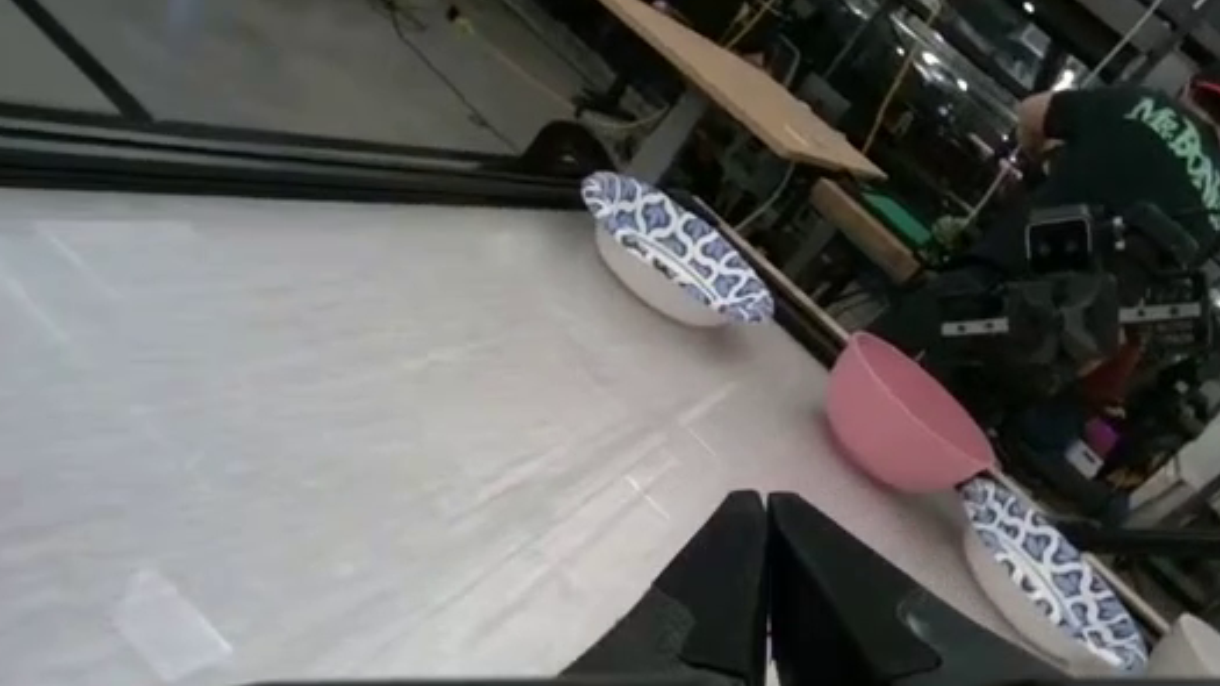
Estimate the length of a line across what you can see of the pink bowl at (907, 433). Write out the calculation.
Physical size: about 12.8 cm
Edges: (836, 363), (956, 483)
Apparent size = sqrt((956 - 836)^2 + (483 - 363)^2) = 170 px
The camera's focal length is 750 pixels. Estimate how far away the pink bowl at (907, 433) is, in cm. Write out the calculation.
Depth = focal length * physical size / apparent size = 750 * 12.8 / 170 = 56.5 cm
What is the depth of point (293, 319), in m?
0.315
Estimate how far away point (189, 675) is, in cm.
19.0
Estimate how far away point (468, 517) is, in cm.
29.2
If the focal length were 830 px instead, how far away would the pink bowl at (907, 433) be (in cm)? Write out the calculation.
Depth = focal length * physical size / apparent size = 830 * 12.8 / 170 = 62.5 cm
